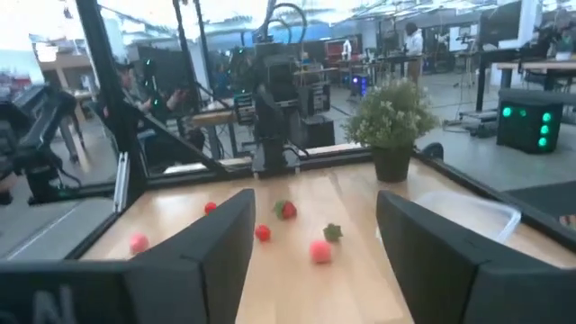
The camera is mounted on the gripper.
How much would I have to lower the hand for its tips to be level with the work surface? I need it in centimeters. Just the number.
22.0
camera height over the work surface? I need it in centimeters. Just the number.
27.4
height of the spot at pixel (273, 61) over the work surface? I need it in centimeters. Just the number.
27.6
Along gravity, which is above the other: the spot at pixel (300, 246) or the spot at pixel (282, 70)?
spot at pixel (282, 70)
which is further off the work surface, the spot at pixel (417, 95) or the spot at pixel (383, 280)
spot at pixel (417, 95)
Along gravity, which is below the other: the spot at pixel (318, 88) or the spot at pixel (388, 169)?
spot at pixel (388, 169)
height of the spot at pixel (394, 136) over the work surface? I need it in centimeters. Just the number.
11.5
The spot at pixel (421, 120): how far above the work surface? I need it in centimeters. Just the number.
14.0
